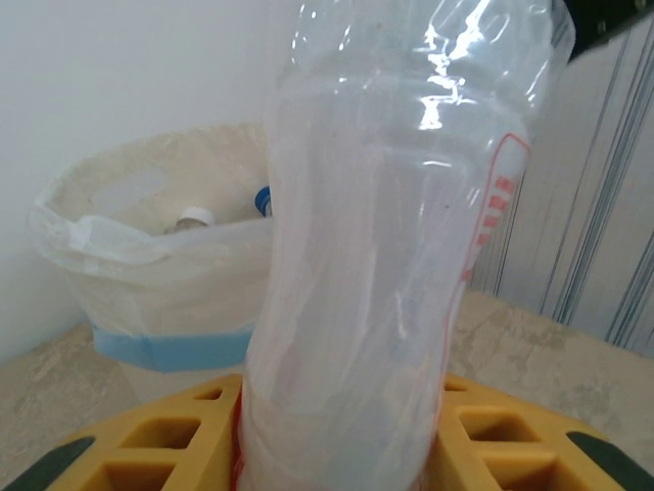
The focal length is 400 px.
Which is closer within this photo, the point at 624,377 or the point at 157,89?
the point at 624,377

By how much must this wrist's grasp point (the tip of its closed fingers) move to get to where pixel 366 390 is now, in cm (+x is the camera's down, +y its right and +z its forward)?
(-1.3, 0.5, -3.6)

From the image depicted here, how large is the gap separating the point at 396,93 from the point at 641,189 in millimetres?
586

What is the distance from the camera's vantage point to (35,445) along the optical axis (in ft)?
1.43

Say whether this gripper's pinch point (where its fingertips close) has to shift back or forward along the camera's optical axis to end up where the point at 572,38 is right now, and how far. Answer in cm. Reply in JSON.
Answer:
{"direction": "forward", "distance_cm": 5.9}

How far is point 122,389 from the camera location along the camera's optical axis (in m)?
0.50

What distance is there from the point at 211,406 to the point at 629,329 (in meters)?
0.68

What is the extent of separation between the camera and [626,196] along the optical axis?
1.671 ft

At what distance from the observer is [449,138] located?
6.1cm

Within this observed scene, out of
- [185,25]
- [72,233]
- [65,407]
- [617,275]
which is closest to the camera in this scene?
[72,233]

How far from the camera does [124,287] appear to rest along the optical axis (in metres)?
0.21

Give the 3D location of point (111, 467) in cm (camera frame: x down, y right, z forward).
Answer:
(3.3, -3.1, 5.7)

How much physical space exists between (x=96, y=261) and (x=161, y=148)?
0.23m

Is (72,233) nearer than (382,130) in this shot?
No

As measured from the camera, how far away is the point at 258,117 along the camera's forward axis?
74.2cm

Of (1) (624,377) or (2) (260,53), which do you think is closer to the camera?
(1) (624,377)

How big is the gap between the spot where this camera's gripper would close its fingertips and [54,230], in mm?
192

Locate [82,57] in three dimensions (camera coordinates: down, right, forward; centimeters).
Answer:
(-23.9, -31.1, 50.9)

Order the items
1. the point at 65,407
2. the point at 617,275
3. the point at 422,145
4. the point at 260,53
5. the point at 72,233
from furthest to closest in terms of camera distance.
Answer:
the point at 260,53, the point at 617,275, the point at 65,407, the point at 72,233, the point at 422,145

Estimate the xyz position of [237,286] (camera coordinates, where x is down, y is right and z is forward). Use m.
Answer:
(0.023, -0.045, 0.209)

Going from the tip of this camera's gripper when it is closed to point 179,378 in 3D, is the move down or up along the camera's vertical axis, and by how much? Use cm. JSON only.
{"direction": "down", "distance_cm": 5.4}

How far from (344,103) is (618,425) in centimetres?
53.6

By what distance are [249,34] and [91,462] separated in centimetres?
73.2

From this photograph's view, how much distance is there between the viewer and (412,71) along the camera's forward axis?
0.208ft

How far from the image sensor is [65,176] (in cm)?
30.4

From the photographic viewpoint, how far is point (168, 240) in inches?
7.78

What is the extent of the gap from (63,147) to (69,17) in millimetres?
159
